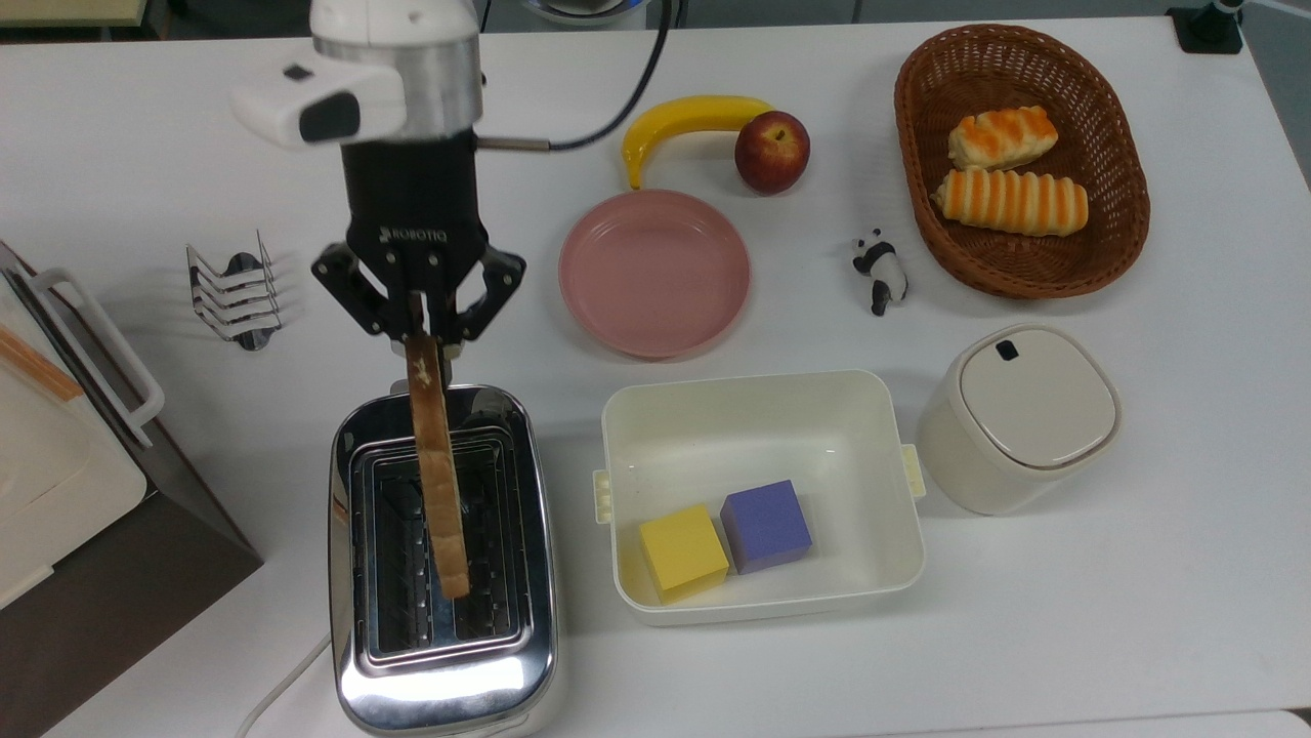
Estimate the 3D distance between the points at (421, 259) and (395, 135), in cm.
8.5
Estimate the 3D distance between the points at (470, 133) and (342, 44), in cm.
9.0
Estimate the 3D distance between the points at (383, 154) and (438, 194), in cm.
3.7
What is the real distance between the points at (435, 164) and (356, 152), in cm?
4.3
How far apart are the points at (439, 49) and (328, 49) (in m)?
0.057
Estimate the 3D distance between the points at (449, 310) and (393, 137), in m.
0.119
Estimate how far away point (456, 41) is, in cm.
47.6
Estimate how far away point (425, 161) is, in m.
0.501
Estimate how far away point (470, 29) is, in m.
0.495
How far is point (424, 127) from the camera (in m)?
0.485
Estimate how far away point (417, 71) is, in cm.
46.8
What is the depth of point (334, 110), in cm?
45.6
